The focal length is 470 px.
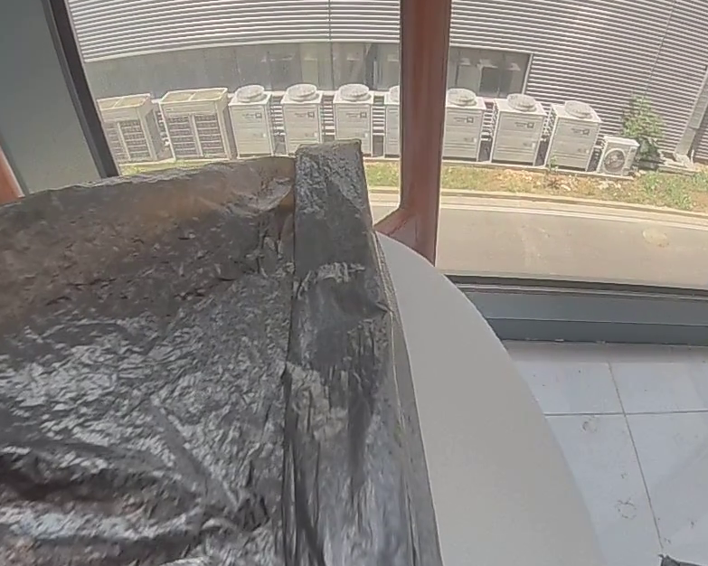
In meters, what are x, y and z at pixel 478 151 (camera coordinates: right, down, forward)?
(0.161, -0.176, 0.598)

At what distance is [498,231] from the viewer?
26.75 inches

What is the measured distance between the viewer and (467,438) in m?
0.16

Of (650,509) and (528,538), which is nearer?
(528,538)

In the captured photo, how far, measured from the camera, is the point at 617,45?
47.8cm

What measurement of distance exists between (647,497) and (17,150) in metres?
0.91

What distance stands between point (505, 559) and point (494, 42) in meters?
0.54

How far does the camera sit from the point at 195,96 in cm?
57.6

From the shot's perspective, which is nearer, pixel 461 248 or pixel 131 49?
pixel 131 49

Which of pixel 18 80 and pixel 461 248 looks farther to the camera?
pixel 461 248

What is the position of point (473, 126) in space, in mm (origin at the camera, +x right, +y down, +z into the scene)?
(147, -202, 575)

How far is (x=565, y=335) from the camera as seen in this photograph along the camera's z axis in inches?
27.44

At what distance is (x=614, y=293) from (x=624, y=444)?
0.26 metres

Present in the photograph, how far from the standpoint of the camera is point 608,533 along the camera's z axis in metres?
0.49

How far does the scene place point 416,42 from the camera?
227 millimetres

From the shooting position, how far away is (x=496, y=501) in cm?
13.9

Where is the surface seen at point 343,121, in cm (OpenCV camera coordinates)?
(-1.6, -20.5, 58.9)

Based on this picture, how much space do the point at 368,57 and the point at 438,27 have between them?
1.109ft

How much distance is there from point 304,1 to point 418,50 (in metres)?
0.34

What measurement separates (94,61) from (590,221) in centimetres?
71.7

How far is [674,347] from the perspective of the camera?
69.2 centimetres

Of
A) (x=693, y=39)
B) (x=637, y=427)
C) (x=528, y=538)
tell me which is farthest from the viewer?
(x=637, y=427)

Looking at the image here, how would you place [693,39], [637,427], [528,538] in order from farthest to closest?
[637,427] > [693,39] > [528,538]
